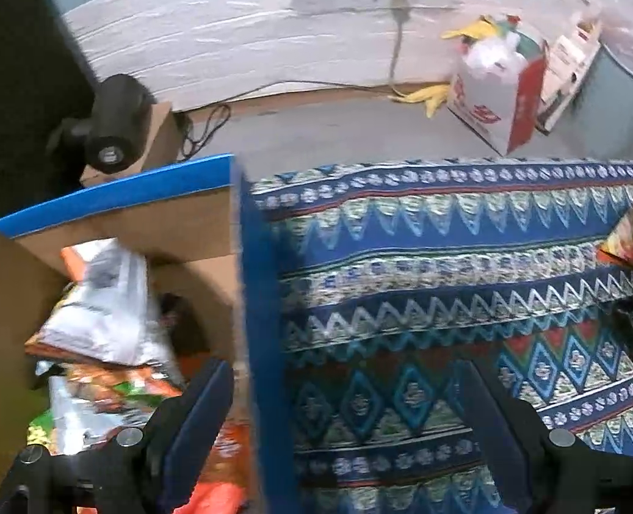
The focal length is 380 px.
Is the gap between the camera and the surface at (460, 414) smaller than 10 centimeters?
no
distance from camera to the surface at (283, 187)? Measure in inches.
12.1 inches
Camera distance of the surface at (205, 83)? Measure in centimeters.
80.8 centimeters
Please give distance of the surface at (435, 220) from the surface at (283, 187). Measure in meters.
0.126 meters
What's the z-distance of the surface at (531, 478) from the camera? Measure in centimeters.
5.8 centimeters
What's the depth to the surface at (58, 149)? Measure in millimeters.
625 millimeters
